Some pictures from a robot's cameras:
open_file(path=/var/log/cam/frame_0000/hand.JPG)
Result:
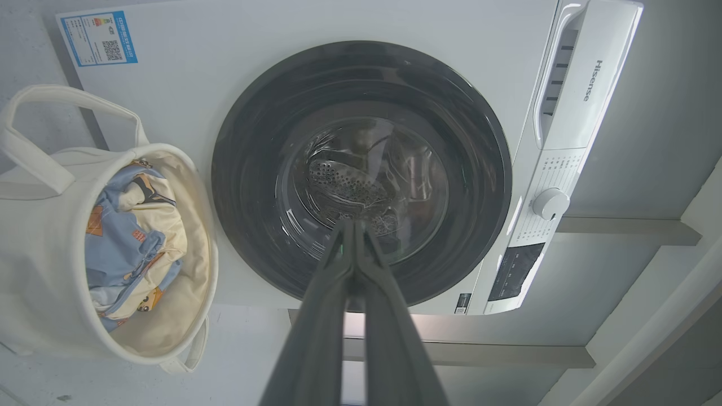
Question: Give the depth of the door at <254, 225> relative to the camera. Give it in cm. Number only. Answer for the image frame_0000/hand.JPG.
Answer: 49.3

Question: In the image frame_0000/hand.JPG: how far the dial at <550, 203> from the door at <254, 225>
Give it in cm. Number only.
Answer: 52.6

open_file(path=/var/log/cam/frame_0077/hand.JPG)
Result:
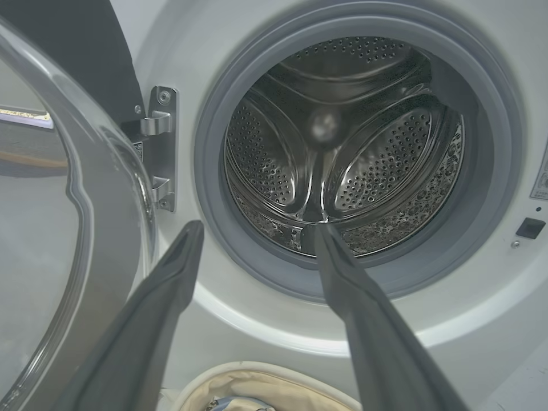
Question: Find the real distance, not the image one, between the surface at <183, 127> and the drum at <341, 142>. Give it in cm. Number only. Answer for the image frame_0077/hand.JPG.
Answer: 45.1

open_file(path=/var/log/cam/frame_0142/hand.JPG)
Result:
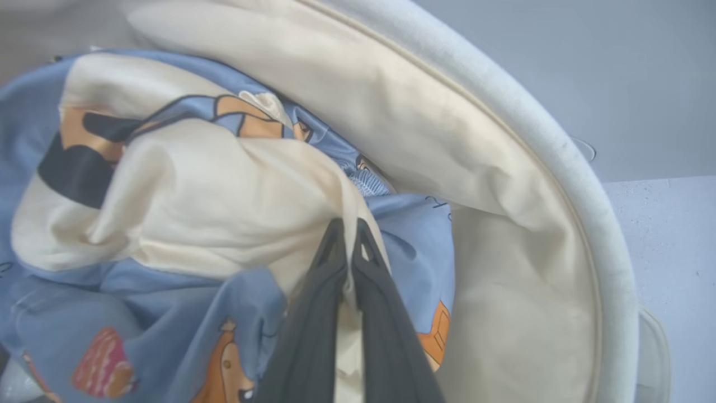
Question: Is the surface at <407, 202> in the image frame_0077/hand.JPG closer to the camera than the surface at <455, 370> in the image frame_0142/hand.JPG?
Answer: No

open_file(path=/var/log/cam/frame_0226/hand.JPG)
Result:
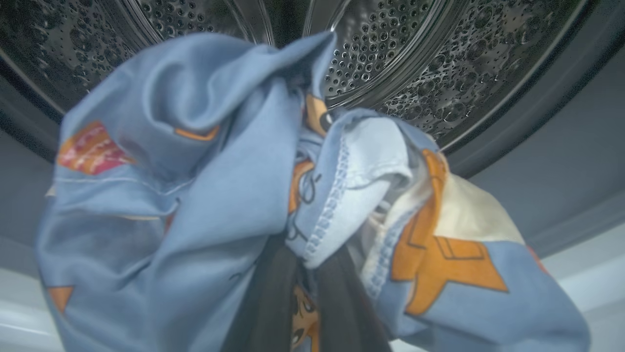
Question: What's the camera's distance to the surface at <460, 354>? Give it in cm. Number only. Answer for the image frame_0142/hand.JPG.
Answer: 15.2

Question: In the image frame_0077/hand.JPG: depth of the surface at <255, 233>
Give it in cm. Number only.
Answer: 41.1

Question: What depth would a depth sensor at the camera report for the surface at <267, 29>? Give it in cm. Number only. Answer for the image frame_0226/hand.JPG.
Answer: 37.3

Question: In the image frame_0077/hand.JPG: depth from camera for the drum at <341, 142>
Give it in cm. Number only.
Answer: 65.7

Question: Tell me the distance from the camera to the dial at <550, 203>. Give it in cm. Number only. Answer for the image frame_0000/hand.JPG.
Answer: 48.6

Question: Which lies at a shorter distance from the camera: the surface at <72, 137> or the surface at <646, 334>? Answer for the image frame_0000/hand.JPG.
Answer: surface at <72, 137>

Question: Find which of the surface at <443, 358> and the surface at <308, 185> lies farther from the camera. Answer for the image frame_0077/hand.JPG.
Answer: surface at <308, 185>

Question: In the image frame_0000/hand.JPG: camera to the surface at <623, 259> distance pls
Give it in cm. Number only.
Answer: 190.2

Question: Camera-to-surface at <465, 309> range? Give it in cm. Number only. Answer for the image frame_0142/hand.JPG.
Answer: 15.2

